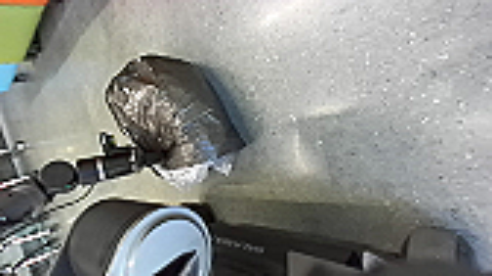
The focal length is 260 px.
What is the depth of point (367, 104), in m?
0.433
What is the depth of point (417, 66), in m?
0.378
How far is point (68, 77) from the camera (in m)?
1.250
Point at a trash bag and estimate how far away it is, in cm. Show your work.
Position in the image: (162, 101)
Edges: (135, 63), (207, 170)
Size in the image = sqrt((207 - 135)^2 + (170 - 63)^2) = 129 px
Actual size: about 28.3 cm
Depth = focal length * actual size / size in the image = 260 * 28.3 / 129 = 57.0 cm
